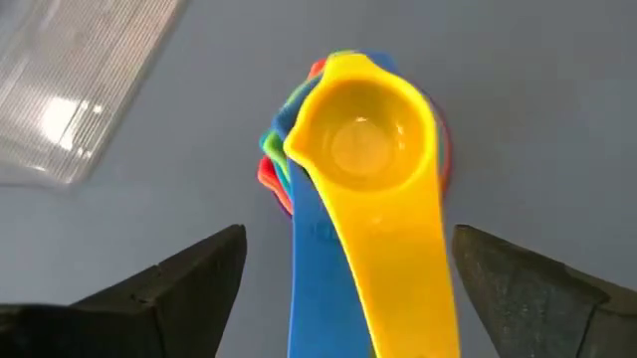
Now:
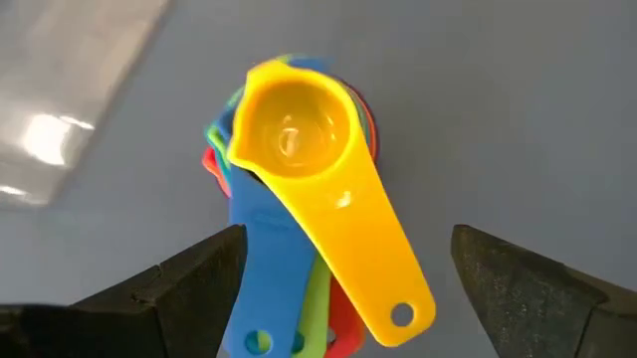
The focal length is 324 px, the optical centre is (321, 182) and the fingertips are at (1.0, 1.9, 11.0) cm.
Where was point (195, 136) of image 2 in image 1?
[235, 121]
